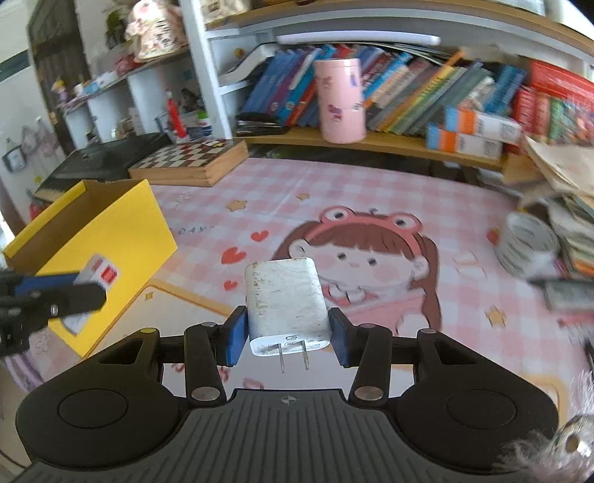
Q1. Compute the norm of the vector from the white wall charger located at (286,303) to the surface at (284,126). Say it as you would aloud.
A1. Fifty-five centimetres

Q2. What depth does the camera see the white wall charger located at (286,303) at? Say it as you would aloud.
A2. Thirteen centimetres

Q3. Between the surface at (289,107) and the surface at (358,446), how far is it? Say it as you would aloud.
A3. Sixty-four centimetres

Q4. How much more depth does the surface at (284,126) have than the surface at (358,446)? Say it as you would aloud.
A4. Fifty-five centimetres

Q5. Depth estimate for the surface at (157,77), please. Say it as you would aloud.
A5. Seventy-eight centimetres

